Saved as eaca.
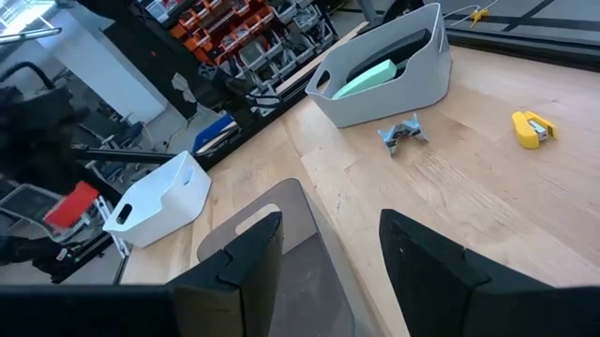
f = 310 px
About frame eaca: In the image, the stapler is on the right.
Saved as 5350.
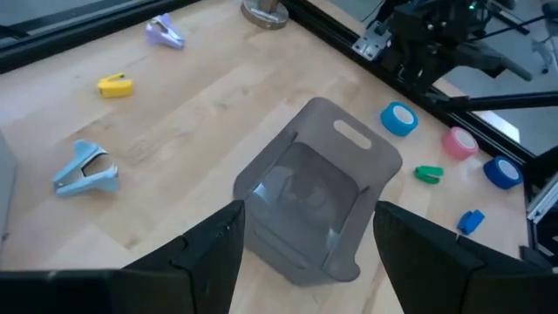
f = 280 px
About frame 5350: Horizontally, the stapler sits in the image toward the left.
